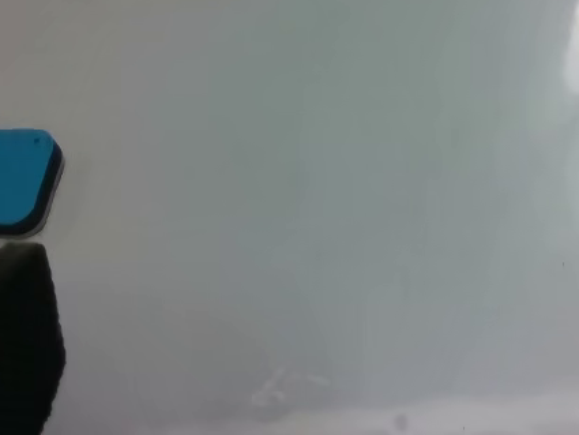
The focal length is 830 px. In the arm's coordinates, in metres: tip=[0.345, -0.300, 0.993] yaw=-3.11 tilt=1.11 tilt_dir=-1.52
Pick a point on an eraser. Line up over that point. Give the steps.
Eraser: pixel (0, 179)
Spot straight below the gripper: below the picture
Gap right in the picture ≈ -0.194 m
Gap up in the picture ≈ 0.194 m
Picture right, in the arm's axes = (cos(yaw), sin(yaw)) = (cos(-3.11), sin(-3.11)) = (-1.000, -0.032)
Picture up, in the arm's axes = (-sin(yaw), cos(yaw)) = (0.032, -1.000)
Move = gap right × picture right + gap up × picture up = -0.194 × (-1.000, -0.032) + 0.194 × (0.032, -1.000) = (0.200, -0.188) m
Goal = tip + move = (0.345, -0.300) + (0.200, -0.188) = (0.545, -0.488) m
Length of the move = √(0.200² + (-0.188)²) = 0.274 m
Lined up to begin with (within 0.02 m)? 0.274 ≥ 0.02, so no
